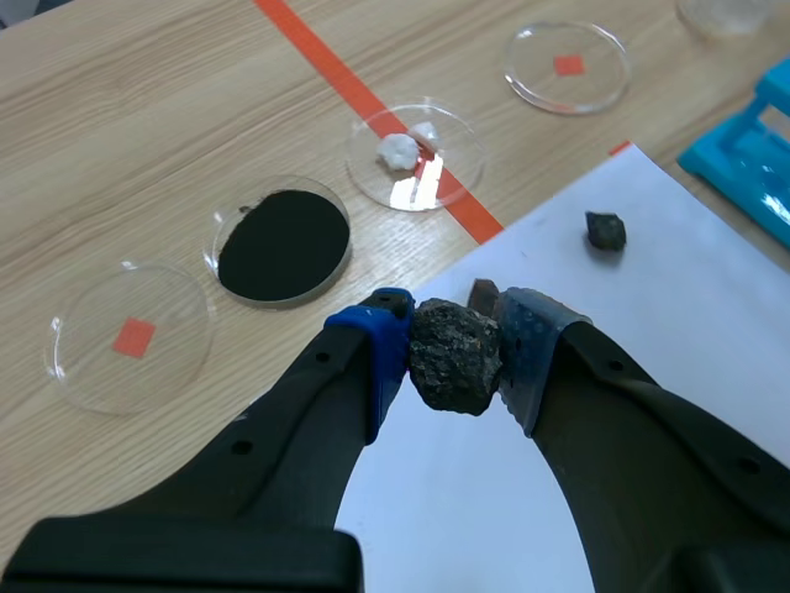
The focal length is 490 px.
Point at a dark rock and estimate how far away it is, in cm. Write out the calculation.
Position in the image: (453, 349)
Endpoints: (446, 409), (462, 307)
Apparent size = sqrt((462 - 446)^2 + (409 - 307)^2) = 103 px
True size: about 2.8 cm
Depth = focal length * true size / apparent size = 490 * 2.8 / 103 = 13.3 cm
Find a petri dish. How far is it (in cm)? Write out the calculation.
Position in the image: (569, 68)
Endpoints: (505, 68), (628, 68)
Apparent size = 628 - 505 = 123 px
True size: about 9.1 cm
Depth = focal length * true size / apparent size = 490 * 9.1 / 123 = 36.3 cm
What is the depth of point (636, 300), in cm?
28.0
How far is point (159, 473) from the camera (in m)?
0.244
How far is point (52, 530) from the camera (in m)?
0.052
